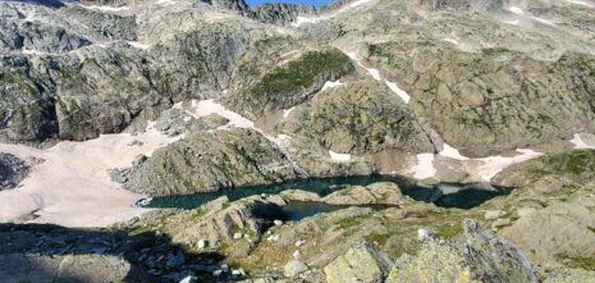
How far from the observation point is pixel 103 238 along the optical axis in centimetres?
4023

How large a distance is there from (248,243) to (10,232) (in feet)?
78.6

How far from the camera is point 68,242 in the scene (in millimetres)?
39466

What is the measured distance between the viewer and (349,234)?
32.9 metres

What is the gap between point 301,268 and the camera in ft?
83.6

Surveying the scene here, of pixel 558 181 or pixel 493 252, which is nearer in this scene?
pixel 493 252

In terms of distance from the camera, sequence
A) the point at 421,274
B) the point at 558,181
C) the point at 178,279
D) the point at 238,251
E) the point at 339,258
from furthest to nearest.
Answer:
the point at 558,181 > the point at 238,251 > the point at 178,279 > the point at 339,258 > the point at 421,274

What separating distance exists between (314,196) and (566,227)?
58.1m

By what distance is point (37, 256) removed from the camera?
17.8 metres

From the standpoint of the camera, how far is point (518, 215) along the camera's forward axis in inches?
1200

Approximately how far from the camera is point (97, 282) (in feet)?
52.1

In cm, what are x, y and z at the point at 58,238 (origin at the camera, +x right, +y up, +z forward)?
(-2270, -920, 4166)

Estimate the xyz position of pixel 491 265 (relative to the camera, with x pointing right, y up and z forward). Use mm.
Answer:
(4045, -2575, 9029)

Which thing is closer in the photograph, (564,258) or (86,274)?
(86,274)

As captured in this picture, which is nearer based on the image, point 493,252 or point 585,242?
point 493,252

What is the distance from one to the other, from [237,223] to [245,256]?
16.9ft

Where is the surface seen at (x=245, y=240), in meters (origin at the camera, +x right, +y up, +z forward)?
(-4.25, -7.97, 35.44)

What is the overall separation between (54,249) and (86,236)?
7718 millimetres

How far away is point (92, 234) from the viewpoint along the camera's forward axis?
45035mm

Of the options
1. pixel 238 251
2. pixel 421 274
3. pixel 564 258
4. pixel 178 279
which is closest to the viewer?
pixel 421 274

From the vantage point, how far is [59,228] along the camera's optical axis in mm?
53072

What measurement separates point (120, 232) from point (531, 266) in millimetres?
43919

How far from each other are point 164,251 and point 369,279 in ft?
90.4
